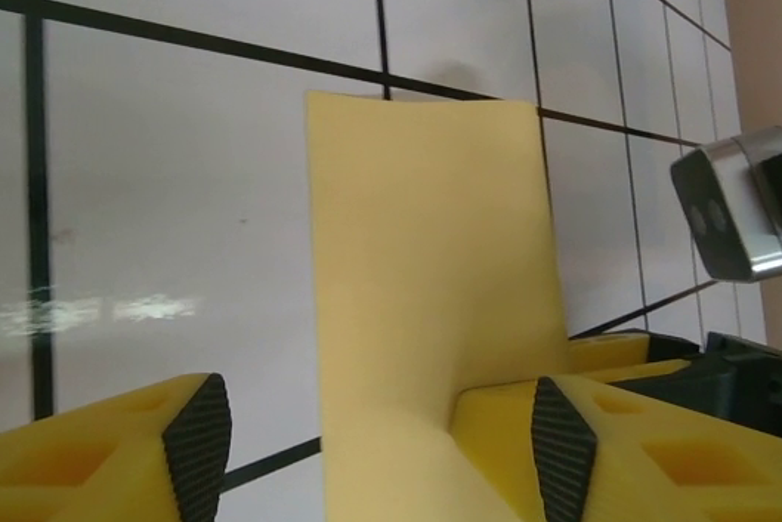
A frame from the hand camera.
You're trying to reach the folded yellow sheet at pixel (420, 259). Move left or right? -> right
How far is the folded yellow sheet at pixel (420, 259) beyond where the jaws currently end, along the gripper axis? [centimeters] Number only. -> 8.3
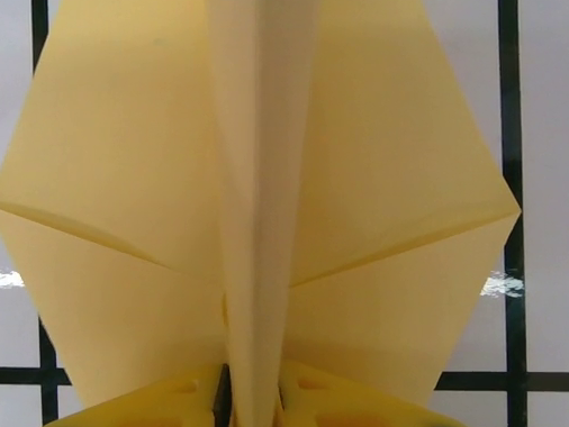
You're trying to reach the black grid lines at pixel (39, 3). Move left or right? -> left
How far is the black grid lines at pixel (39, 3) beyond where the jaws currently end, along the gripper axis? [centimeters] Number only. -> 4.2
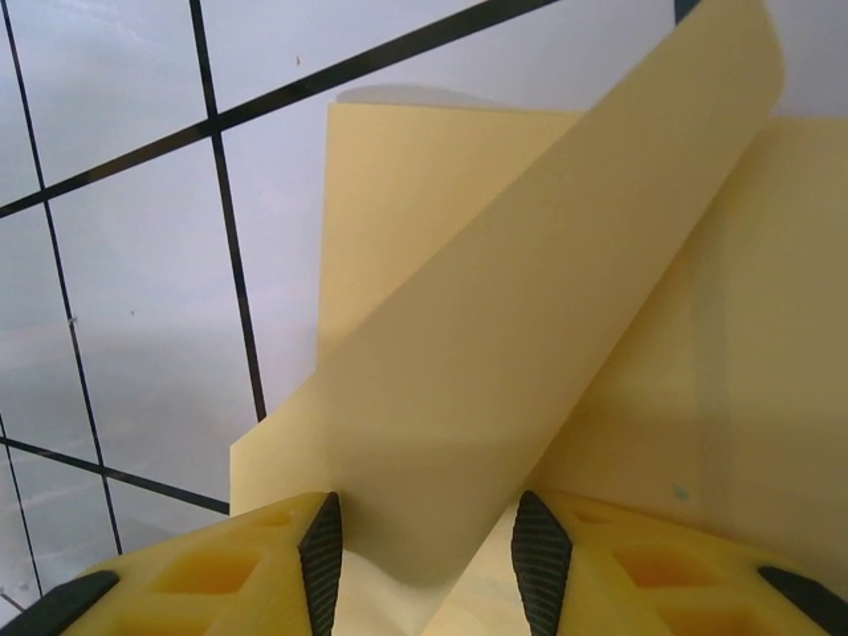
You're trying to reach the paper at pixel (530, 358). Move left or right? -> right
